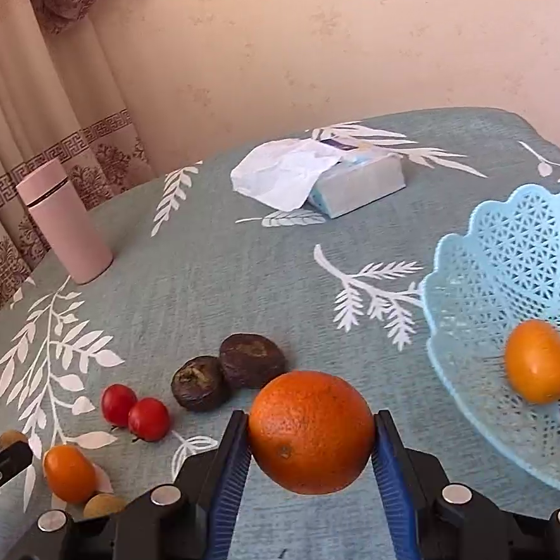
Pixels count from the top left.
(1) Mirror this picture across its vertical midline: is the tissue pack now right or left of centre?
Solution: Left.
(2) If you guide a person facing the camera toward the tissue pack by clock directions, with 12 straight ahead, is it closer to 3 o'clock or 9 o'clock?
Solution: 9 o'clock.
